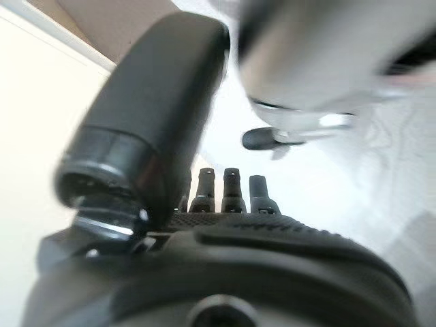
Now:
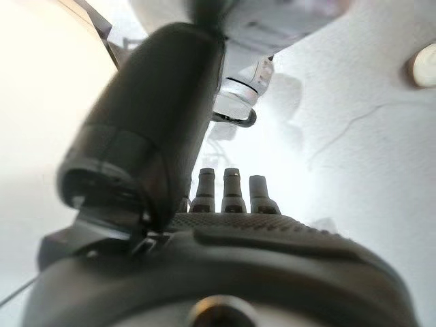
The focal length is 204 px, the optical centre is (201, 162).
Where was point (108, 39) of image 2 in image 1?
hidden
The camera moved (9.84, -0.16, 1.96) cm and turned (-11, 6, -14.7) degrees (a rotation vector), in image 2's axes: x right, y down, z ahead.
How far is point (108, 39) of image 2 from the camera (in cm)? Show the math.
Same point in image 1: hidden, so can't triangulate
Depth by eye ≈ 70.6 cm
